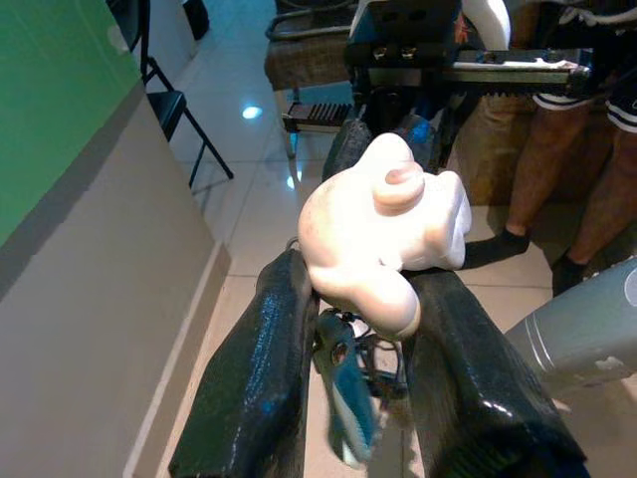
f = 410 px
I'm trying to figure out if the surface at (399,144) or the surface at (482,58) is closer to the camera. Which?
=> The nearer one is the surface at (399,144).
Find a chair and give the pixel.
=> (169,107)
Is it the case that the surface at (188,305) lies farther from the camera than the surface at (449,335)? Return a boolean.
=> True
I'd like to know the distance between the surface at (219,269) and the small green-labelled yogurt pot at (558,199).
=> I can't see the small green-labelled yogurt pot here.
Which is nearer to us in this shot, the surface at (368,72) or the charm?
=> That would be the charm.
